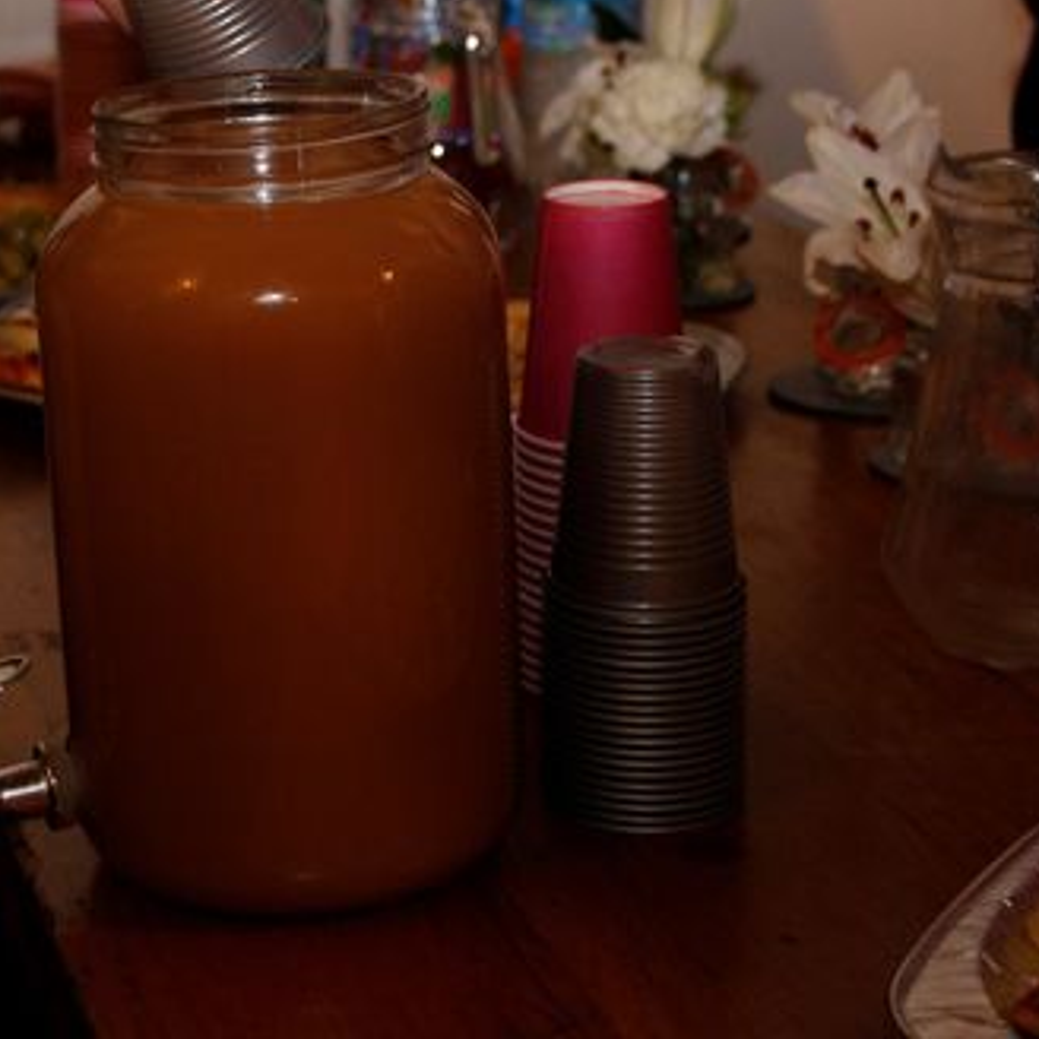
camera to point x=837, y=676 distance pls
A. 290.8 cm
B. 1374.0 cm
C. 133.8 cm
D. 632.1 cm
C.
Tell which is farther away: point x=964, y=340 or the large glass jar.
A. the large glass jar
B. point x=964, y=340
B.
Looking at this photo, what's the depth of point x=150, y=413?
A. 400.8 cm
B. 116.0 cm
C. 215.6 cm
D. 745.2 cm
B.
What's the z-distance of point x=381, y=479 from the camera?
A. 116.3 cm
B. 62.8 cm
A.
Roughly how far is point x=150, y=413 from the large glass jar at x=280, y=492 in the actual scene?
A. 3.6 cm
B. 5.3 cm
B.
